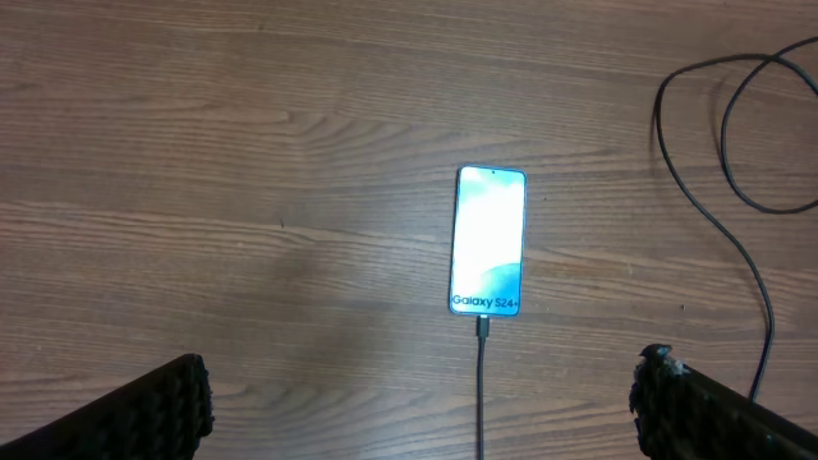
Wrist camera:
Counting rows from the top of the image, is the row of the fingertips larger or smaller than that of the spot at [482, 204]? larger
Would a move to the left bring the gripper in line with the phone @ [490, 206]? no
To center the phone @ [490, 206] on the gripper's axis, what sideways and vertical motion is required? 86 millimetres to the right; 101 millimetres down
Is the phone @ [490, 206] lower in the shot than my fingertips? no
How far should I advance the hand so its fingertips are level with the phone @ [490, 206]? approximately 344 millimetres
